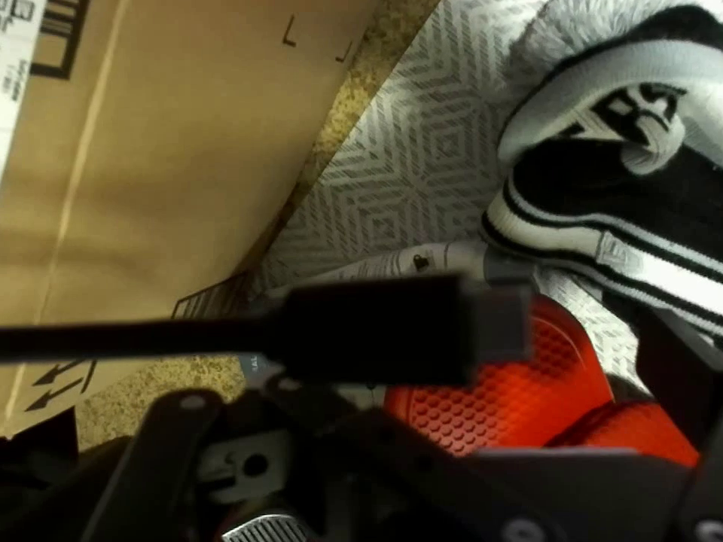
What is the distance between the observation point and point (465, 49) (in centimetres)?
32.4

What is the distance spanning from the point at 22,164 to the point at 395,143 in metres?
0.22

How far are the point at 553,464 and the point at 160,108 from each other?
0.614 feet

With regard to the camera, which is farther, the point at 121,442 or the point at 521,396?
the point at 121,442

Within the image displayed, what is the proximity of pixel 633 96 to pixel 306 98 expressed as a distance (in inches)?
6.76

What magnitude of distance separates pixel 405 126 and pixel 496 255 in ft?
0.35

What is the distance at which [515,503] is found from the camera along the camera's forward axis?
0.07 m

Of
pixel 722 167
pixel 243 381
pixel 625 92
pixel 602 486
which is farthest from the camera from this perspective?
pixel 243 381

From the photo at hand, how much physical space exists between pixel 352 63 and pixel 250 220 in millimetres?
118

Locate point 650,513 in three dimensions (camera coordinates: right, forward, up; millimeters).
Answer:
(44, 81, -37)

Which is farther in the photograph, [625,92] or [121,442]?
[121,442]

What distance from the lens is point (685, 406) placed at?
0.13m

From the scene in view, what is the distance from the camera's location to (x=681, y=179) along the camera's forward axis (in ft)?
0.88

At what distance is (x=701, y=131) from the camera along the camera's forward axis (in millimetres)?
237

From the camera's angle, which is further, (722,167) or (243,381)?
(243,381)

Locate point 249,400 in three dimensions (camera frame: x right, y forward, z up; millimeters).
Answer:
(-24, 119, -28)

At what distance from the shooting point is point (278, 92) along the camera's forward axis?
0.28 metres

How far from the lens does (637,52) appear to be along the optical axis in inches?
8.39

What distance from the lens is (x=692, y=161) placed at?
10.36 inches

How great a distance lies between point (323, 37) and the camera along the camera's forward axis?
0.958ft

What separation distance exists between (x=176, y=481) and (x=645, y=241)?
0.863ft

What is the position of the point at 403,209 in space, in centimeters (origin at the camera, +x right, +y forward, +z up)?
(2.7, 35.9, 4.0)

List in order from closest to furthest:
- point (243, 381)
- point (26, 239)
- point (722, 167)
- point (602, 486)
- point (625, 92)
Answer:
point (602, 486)
point (26, 239)
point (625, 92)
point (722, 167)
point (243, 381)
